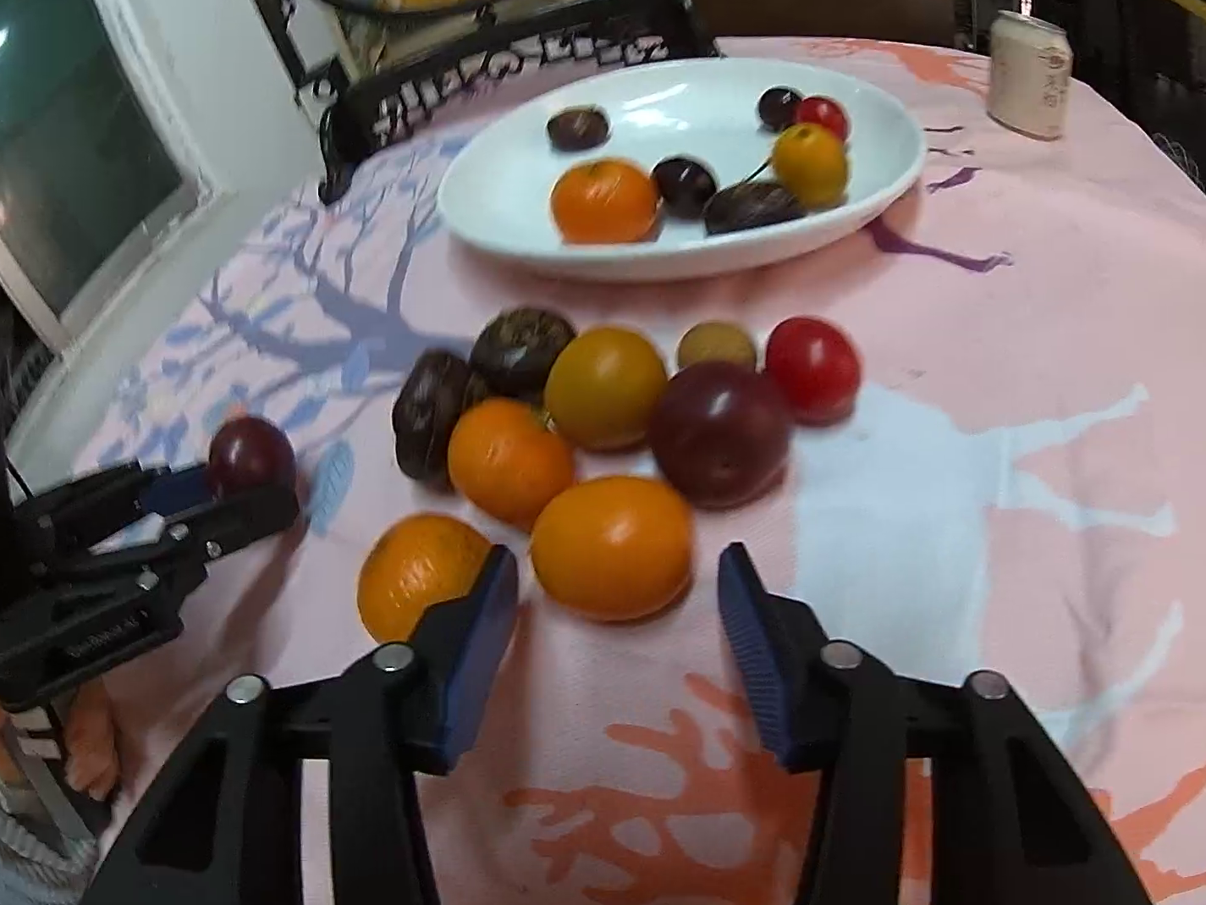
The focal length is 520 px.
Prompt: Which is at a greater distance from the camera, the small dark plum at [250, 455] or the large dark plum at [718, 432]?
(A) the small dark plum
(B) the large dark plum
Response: A

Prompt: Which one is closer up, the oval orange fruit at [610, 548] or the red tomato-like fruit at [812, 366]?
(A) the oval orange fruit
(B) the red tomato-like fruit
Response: A

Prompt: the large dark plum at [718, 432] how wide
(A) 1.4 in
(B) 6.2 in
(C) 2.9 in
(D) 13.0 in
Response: A

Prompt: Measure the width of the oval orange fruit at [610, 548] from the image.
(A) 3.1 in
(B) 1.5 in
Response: B

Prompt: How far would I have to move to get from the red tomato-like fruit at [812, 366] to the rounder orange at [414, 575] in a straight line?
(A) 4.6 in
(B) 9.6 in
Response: A

